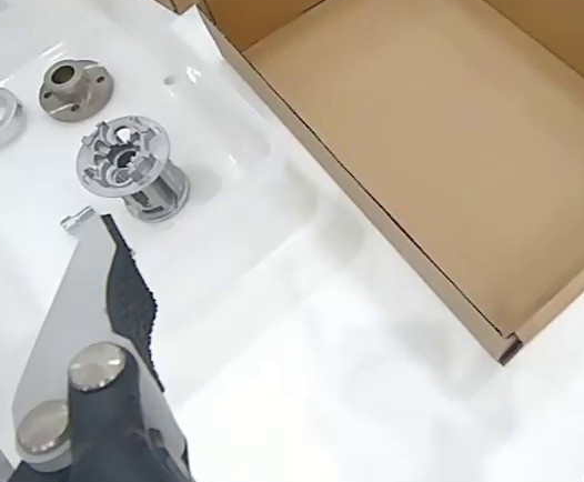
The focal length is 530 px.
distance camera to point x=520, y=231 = 0.333 m
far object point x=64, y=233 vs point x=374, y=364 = point x=64, y=233
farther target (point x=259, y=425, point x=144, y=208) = point x=144, y=208
